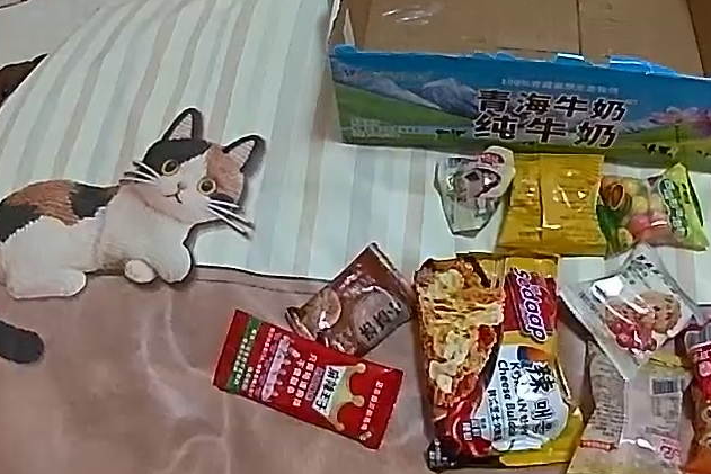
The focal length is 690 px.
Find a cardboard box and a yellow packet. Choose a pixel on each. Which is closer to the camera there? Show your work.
Cardboard box: at (514, 10), depth ≈ 64.9 cm
Yellow packet: at (552, 209), depth ≈ 55.9 cm
Depths: 55.9 < 64.9
Closer: yellow packet
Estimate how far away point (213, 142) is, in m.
0.597
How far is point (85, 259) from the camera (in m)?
0.558
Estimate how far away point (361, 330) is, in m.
0.552
